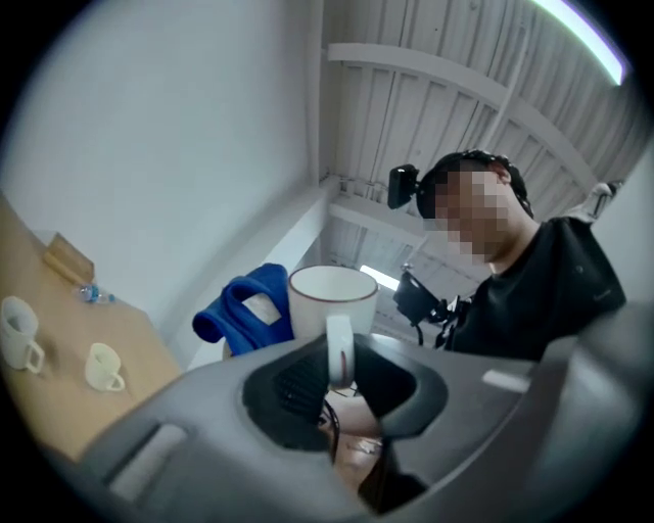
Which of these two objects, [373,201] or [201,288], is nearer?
[201,288]

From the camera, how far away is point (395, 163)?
4.751 ft

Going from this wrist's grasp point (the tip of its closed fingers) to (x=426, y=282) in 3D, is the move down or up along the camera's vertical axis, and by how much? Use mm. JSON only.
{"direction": "down", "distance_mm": 402}

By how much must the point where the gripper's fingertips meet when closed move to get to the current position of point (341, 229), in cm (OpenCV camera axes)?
(15.8, -56.9, 250.1)

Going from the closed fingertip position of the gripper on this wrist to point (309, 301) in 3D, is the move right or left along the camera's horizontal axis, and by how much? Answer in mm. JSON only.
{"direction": "left", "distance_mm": 25}

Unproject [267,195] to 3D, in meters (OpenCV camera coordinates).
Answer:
(-0.537, -0.527, 1.163)

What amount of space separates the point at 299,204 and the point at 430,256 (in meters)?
2.07

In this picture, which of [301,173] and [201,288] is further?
[301,173]

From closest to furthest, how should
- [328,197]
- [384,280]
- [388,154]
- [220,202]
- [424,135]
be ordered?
[220,202]
[424,135]
[388,154]
[328,197]
[384,280]

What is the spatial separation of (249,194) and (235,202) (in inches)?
5.27

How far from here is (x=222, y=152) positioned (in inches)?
25.84

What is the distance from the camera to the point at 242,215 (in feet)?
3.34

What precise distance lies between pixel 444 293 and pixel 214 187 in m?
3.79

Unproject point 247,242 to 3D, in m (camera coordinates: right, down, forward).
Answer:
(-0.700, -0.138, 1.177)

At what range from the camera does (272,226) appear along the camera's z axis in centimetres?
129.3

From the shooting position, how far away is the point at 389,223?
178.0cm

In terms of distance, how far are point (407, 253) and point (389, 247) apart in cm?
30.5

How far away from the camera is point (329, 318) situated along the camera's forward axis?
10.5cm

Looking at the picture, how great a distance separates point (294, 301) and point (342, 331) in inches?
1.69

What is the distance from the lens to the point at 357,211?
182.9 cm

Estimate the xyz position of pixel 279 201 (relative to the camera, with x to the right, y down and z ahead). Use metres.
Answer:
(-0.489, -0.534, 1.335)

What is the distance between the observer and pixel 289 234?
131.0 cm

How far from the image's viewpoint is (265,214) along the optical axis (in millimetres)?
1240

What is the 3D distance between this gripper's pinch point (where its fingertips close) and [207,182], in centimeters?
102.4

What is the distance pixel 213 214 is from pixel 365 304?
107.0 cm

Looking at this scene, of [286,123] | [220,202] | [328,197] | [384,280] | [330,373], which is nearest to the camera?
[330,373]
